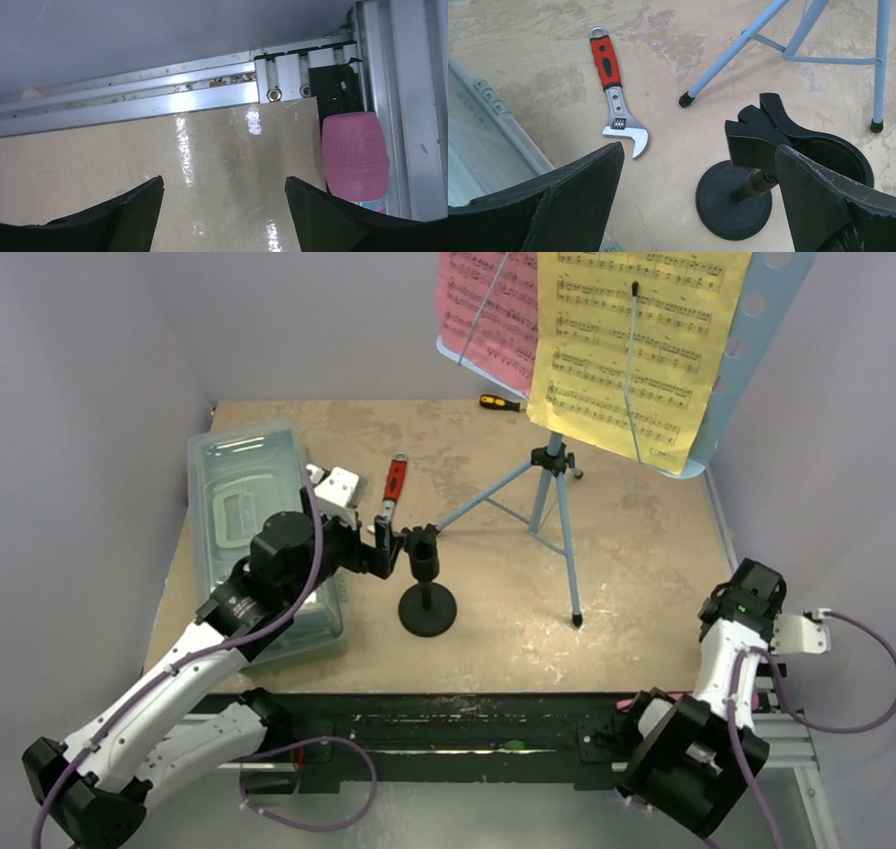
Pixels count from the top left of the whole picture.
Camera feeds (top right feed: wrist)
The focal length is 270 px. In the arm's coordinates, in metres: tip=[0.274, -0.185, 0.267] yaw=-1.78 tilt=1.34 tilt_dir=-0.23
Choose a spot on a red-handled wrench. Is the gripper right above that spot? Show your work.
Red-handled wrench: at (612, 96)
Where the gripper would land: (688, 210)
Error right in the image ≈ -0.127 m
Error up in the image ≈ 0.166 m
Image right, in the arm's axes = (cos(yaw), sin(yaw)) = (cos(-1.78), sin(-1.78)) = (-0.208, -0.978)
Image up, in the arm's axes = (-sin(yaw), cos(yaw)) = (0.978, -0.208)
Move = error right · image right + error up · image up = -0.127 · (-0.208, -0.978) + 0.166 · (0.978, -0.208) = (0.189, 0.090) m
Target = tip + move = (0.274, -0.185) + (0.189, 0.090) = (0.463, -0.095) m
Length of the move = √(0.189² + 0.090²) = 0.209 m
Lined up (within 0.02 m)? 0.209 ≥ 0.02, so no
